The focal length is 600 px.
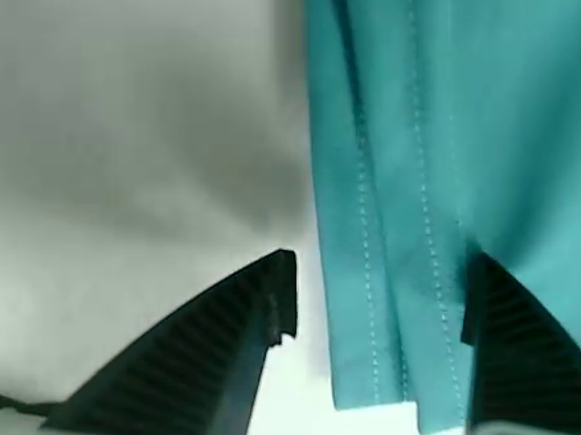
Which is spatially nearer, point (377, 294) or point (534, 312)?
point (534, 312)

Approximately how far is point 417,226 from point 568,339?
3.7 cm

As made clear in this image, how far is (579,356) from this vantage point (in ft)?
0.303

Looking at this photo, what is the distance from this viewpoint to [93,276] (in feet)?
0.448

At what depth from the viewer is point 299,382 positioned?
0.483 feet

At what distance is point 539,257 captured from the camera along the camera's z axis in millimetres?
124

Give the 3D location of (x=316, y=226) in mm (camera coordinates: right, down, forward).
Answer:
(6, 2, 126)

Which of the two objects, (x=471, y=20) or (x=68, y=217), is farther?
(x=68, y=217)

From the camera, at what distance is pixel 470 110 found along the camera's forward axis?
0.112 meters

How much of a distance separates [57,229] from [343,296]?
63 mm

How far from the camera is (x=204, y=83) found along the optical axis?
0.376 feet

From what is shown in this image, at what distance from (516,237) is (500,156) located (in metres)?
0.018

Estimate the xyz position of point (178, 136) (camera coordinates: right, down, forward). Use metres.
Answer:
(-0.022, -0.016, 0.120)

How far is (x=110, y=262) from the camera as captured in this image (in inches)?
5.30

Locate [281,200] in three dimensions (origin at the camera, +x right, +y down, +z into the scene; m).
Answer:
(-0.002, -0.004, 0.125)

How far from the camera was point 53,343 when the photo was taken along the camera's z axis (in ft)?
0.479

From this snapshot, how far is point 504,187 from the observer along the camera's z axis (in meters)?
0.120

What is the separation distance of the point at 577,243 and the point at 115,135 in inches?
3.84

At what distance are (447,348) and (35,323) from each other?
0.095 m

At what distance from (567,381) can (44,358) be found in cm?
11.7

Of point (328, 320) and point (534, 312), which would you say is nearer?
point (534, 312)
